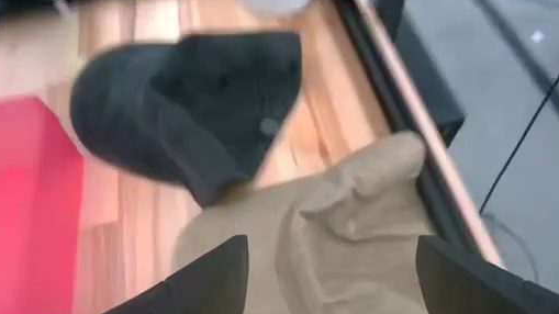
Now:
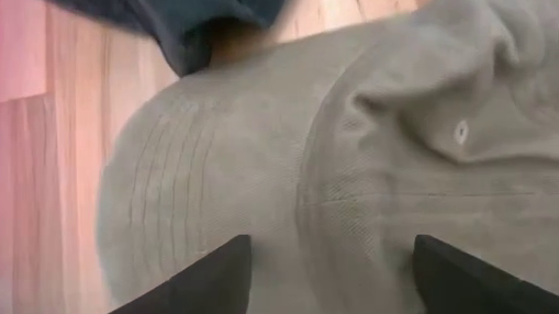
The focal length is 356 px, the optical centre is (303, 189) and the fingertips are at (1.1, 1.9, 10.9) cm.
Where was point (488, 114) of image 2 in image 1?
[363, 219]
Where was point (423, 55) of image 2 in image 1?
[325, 193]
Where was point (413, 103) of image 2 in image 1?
[323, 213]
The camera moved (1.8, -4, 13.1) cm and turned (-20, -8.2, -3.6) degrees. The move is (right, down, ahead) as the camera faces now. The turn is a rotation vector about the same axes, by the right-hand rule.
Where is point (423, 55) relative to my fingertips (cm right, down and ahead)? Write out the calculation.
In image 1: (325, 193)
Lens distortion: small
Corrected for the turn = (325, 193) rotated by (20, 8.2, 3.6) degrees = (384, 66)
Parallax in x = 384 - 423 = -39 px
Pixels from centre = 384 - 303 = 81 px
Depth = (focal length · move right - pixels from centre · move ahead) / parallax = (356 · 1.8 - 81 · 13.1) / (-39) = (640.8 - 1061.1) / (-39) = -420.3 / (-39) = 10.8 cm
Right of the camera = (x - centre x) · depth / focal length = (423 - 303) · 10.8 / 356 = 3.6 cm
Down from the camera = (y - centre y) · depth / focal length = (55 - 189) · 10.8 / 356 = -4.1 cm
From the fingertips = (right, down, depth) - fingertips = (3.6, -4.1, 10.8) - (1.1, 1.9, 10.9) = (2.5, -6.0, -0.1) cm
Is that point where the fingertips would close? no
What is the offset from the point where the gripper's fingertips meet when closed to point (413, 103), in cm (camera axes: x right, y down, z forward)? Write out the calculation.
In image 1: (323, 213)
Lens distortion: small
Corrected for the turn = (323, 213) rotated by (20, 8.2, 3.6) degrees = (380, 88)
Parallax in x = 380 - 413 = -33 px
Pixels from centre = 380 - 303 = 77 px
Depth = (focal length · move right - pixels from centre · move ahead) / parallax = (356 · 1.8 - 77 · 13.1) / (-33) = (640.8 - 1008.7) / (-33) = -367.9 / (-33) = 11.1 cm
Right of the camera = (x - centre x) · depth / focal length = (413 - 303) · 11.1 / 356 = 3.4 cm
Down from the camera = (y - centre y) · depth / focal length = (103 - 189) · 11.1 / 356 = -2.7 cm
From the fingertips = (right, down, depth) - fingertips = (3.4, -2.7, 11.1) - (1.1, 1.9, 10.9) = (2.3, -4.6, 0.2) cm
Is that point where the fingertips would close? no
